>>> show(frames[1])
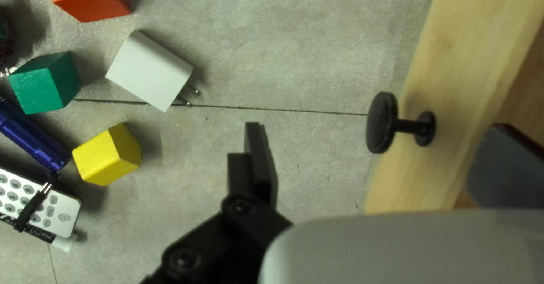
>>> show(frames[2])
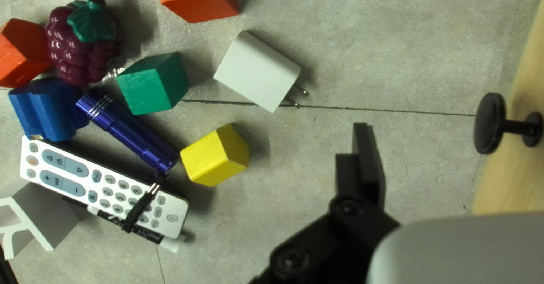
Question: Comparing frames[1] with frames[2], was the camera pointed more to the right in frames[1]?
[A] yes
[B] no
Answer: [A]

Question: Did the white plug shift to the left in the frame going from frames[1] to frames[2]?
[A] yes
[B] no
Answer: [B]

